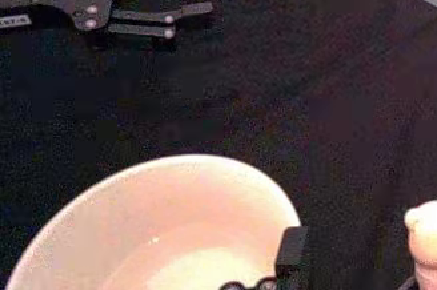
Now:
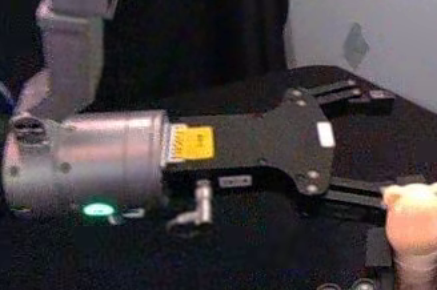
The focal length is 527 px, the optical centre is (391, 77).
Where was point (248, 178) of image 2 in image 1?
[25, 18]
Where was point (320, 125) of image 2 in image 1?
out of view
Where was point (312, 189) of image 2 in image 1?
[91, 24]
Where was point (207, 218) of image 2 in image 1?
out of view
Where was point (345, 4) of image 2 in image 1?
out of view
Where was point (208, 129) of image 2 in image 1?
out of view
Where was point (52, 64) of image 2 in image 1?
out of view
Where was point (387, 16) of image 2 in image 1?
out of view
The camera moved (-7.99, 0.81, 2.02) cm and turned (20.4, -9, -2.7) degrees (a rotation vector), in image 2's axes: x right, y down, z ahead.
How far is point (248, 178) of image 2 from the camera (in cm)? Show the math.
In image 1: (25, 18)
Lens distortion: small
Without the rotation = (25, 18) rotated by (-20.4, 9, 2.7) degrees = (130, 191)
Parallax in x = 130 − 248 = -118 px
Pixels from centre = 130 − 391 = -261 px
Depth = (focal length × move right − pixels from centre × move ahead) ÷ parallax = (527 × (-7.99) − (-261) × 2.02) ÷ (-118) = (-4210.73 − (-527.22)) ÷ (-118) = -3683.51 ÷ (-118) = 31.2 cm
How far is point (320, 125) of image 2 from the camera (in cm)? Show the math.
In image 1: out of view, so can't triangulate
Depth by eye ≈ 33.1 cm
